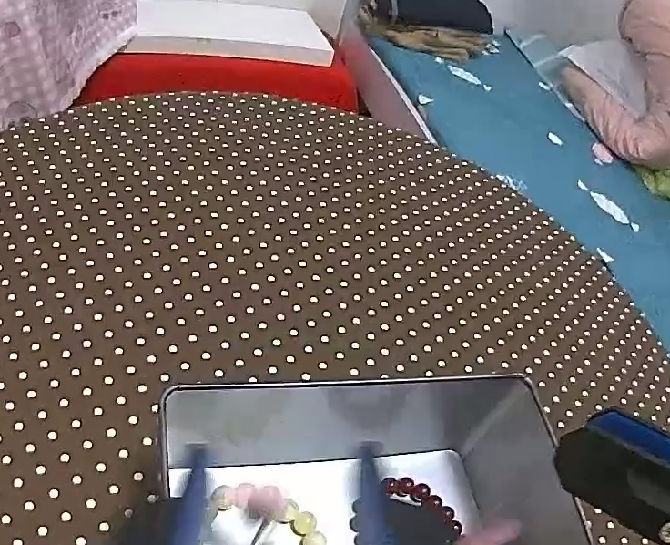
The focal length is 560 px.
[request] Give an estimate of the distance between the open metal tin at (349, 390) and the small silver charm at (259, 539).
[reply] 7.2 cm
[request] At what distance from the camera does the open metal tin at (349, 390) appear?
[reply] 19.7 cm
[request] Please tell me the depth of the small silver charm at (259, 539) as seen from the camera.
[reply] 20.4 cm
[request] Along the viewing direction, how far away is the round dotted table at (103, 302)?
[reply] 27.3 cm
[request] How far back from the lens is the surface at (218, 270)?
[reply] 30.9 cm
